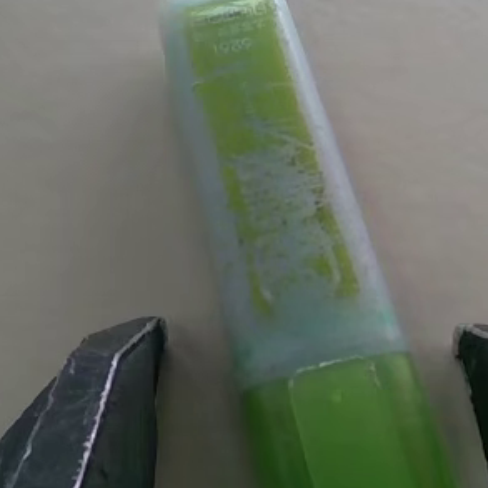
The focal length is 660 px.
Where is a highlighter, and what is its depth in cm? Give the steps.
Pixel: (297, 322)
Edge pixels: (228, 334), (385, 283)
Size in the image = √((385 - 228)² + (334 - 283)²) = 165 px
Actual size ≈ 2.4 cm
Depth = focal length × actual size / size in the image = 660 × 2.4 / 165 = 9.6 cm
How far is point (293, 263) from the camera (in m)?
0.095
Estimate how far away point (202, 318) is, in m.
0.105
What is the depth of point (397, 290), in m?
0.106
